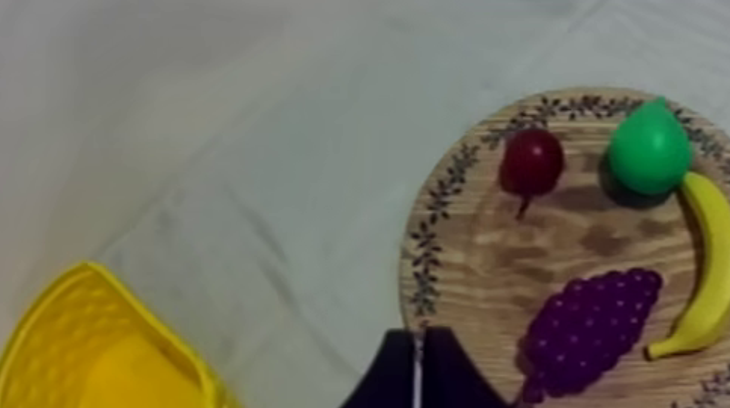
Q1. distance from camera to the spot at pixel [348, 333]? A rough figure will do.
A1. ~0.48 m

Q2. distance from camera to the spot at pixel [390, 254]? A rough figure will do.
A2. ~0.50 m

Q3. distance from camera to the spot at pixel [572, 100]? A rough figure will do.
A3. ~0.51 m

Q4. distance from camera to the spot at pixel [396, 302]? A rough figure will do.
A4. ~0.48 m

